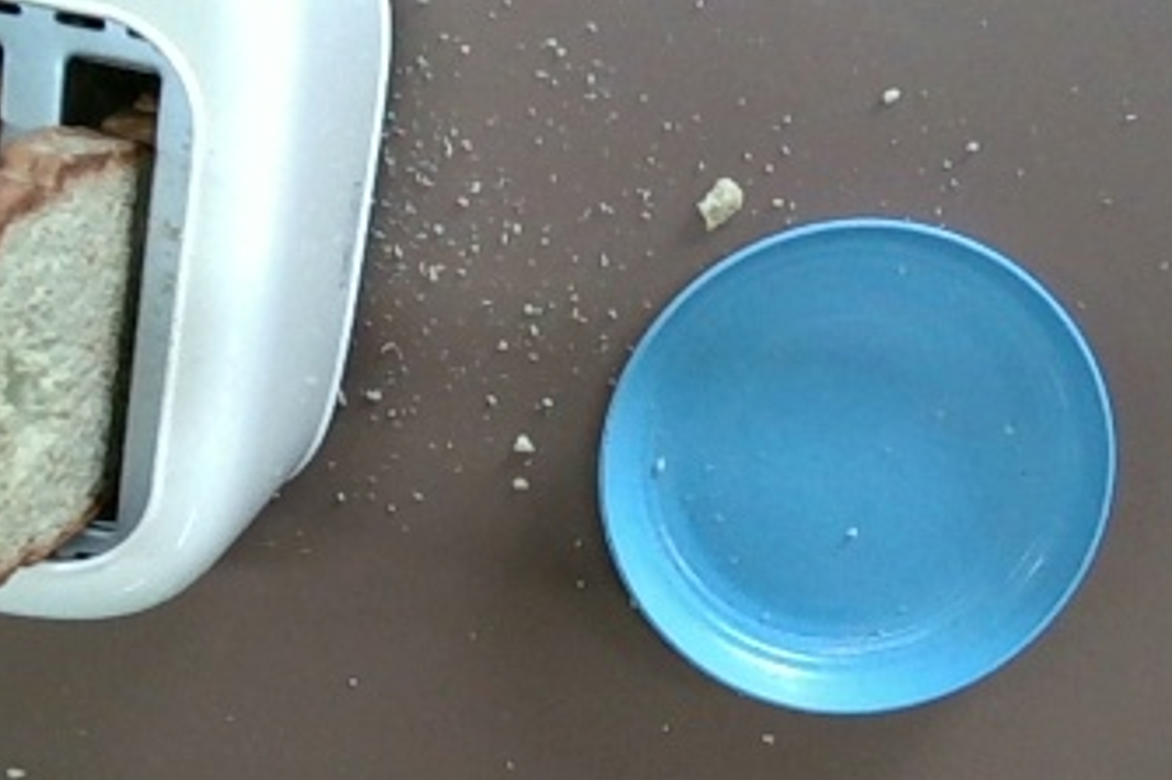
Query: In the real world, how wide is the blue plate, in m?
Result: 0.195
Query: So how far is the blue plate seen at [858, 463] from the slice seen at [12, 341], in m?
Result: 0.327
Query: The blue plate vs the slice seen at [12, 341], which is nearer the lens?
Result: slice
